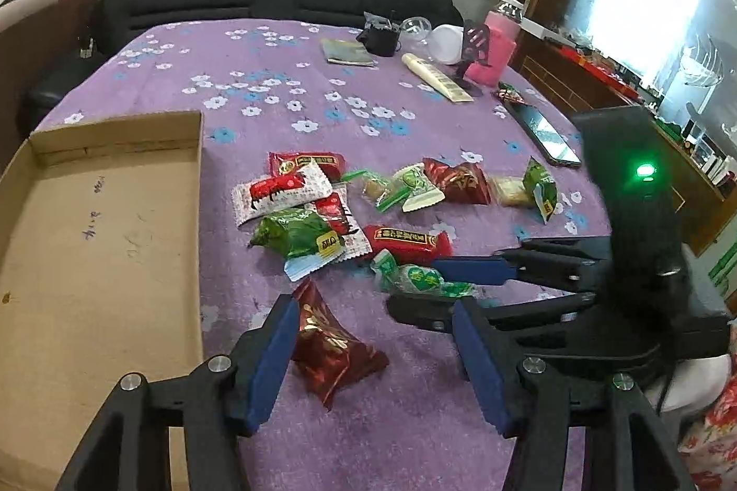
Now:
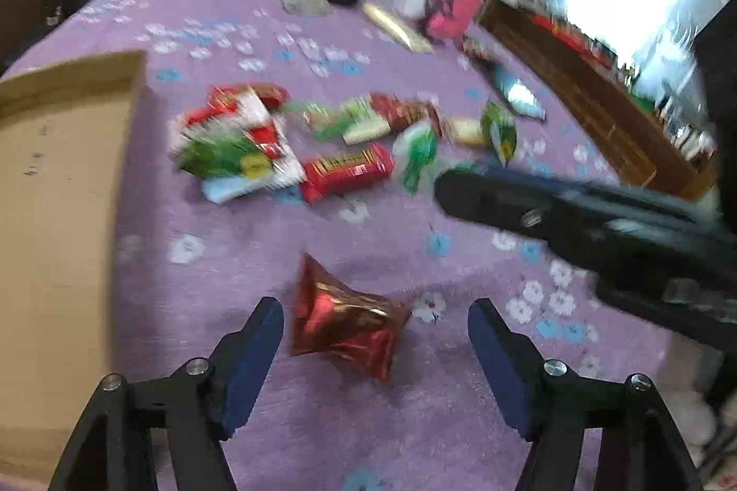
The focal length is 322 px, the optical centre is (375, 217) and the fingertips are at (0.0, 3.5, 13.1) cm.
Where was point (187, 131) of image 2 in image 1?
[253, 202]
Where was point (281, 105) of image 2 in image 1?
[341, 173]
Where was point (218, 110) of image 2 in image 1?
[282, 182]
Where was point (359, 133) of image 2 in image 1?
[416, 202]
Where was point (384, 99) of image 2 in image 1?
[436, 165]
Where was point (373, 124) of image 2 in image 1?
[428, 192]
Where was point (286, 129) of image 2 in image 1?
[348, 199]
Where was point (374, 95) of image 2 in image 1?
[426, 162]
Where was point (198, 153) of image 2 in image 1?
[270, 230]
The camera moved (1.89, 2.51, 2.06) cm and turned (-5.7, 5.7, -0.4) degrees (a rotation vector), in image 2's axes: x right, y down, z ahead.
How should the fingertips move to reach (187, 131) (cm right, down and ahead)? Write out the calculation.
Match in image 1: (253, 202)
Lens distortion: too large to triangulate
Depth: about 18.1 cm
Right of the camera: about -12.4 cm
Down from the camera: about -5.7 cm
From the fingertips = (right, down, depth) - fingertips = (-12.4, -5.7, 18.1) - (0.0, 3.5, 13.1) = (-12.4, -9.2, 5.0) cm
Would the fingertips close on that exact spot? no
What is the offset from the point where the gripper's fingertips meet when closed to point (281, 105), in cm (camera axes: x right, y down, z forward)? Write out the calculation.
Match in image 1: (341, 173)
Lens distortion: too large to triangulate
Depth: about 23.2 cm
Right of the camera: about -7.3 cm
Down from the camera: about -8.7 cm
From the fingertips = (right, down, depth) - fingertips = (-7.3, -8.7, 23.2) - (0.0, 3.5, 13.1) = (-7.3, -12.2, 10.1) cm
Would the fingertips close on that exact spot? no
